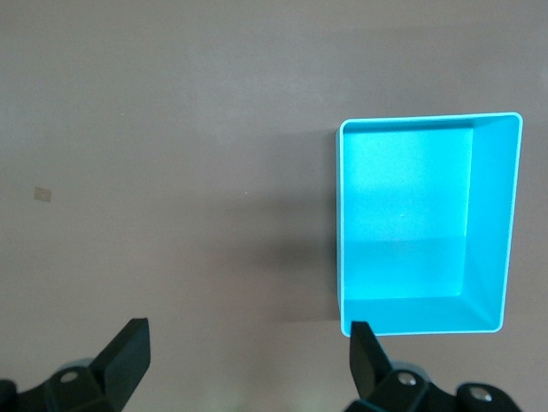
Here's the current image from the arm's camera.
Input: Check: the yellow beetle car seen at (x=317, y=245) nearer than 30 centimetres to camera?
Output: not in the image
Input: Checking: how far is the spot at (x=436, y=73) from the bin seen at (x=341, y=221) (cm)?
Output: 28.3 centimetres
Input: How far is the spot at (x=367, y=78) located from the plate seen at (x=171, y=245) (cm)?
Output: not visible
Input: Find the distance between the spot at (x=272, y=43) and the camera. (Unit: cm)
Output: 52.9 centimetres
Input: What's the depth to the spot at (x=134, y=111) (cm)?
Output: 55.5 centimetres
